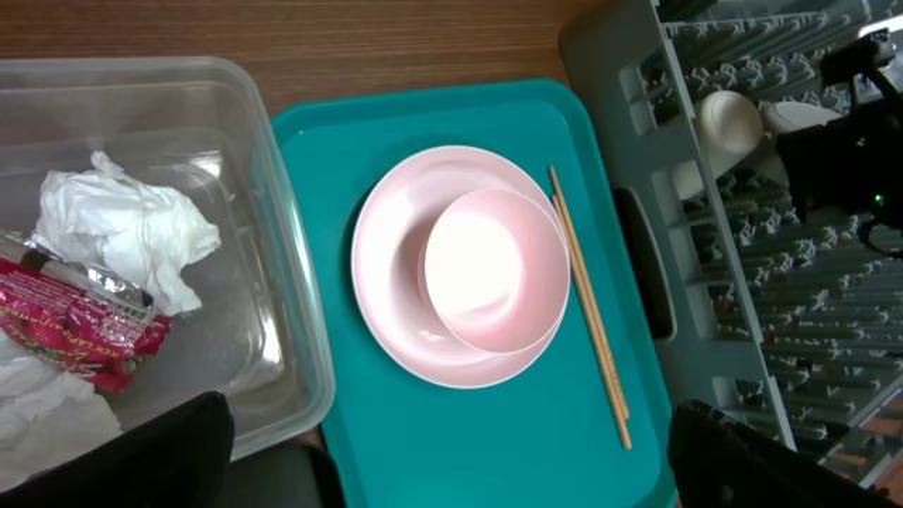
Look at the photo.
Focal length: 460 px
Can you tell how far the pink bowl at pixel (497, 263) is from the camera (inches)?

14.9

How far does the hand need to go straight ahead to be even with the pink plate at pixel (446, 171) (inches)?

11.2

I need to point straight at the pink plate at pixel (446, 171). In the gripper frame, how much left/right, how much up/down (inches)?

0.2 to the left; 1.1 down

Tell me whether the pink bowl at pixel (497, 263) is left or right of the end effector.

right

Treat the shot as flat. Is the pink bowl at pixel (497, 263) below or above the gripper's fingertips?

above

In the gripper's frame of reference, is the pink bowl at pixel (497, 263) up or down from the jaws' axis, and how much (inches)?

3.9 down

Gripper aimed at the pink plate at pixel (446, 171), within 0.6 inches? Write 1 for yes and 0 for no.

0

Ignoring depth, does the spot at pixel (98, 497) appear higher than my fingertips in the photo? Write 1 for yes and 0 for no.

0

